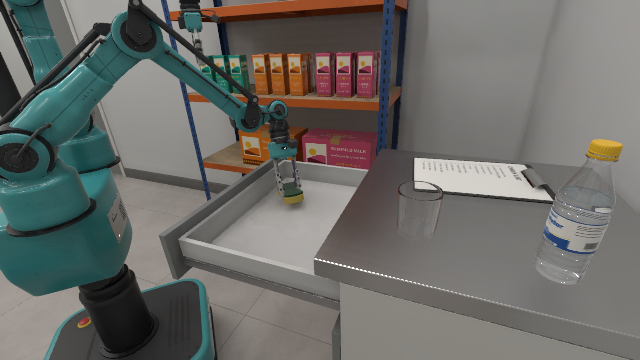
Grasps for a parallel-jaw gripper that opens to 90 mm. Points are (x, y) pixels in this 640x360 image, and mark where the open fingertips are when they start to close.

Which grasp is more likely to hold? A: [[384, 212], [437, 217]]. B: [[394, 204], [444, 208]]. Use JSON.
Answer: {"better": "B", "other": "slips"}

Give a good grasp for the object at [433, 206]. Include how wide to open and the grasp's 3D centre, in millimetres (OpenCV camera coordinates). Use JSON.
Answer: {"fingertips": [[394, 201], [444, 208]], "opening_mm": 90, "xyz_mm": [186, 46, 560]}

